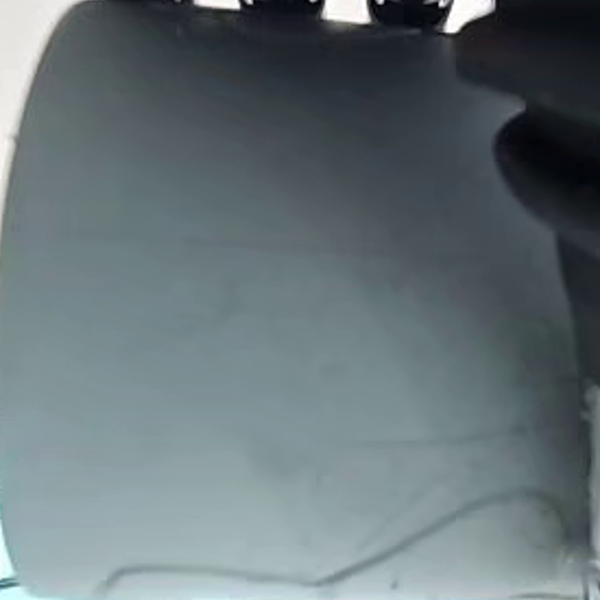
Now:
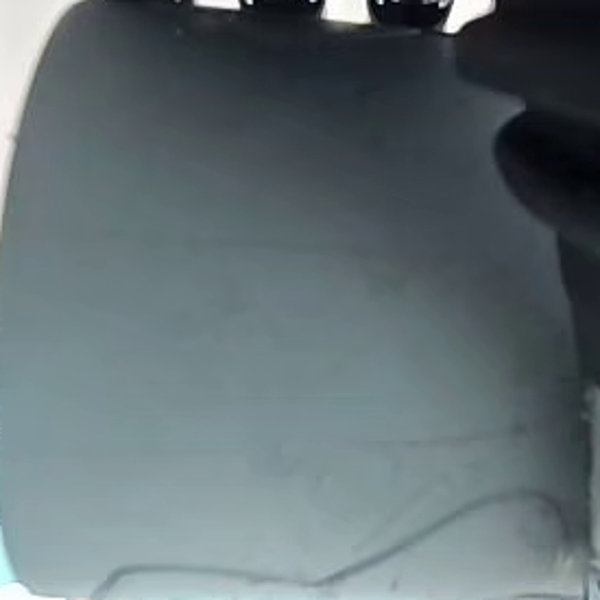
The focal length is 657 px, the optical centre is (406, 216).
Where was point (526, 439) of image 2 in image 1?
moved
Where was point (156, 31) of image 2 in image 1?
on the gripper
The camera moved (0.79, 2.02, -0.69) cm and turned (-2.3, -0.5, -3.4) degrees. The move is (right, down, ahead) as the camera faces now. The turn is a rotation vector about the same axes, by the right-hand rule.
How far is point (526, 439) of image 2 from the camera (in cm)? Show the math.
In image 1: it moved, so can't triangulate
Depth ≈ 7.8 cm
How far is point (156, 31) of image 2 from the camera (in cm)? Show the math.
In image 1: it moves with the camera, so can't triangulate
Depth ≈ 8.7 cm
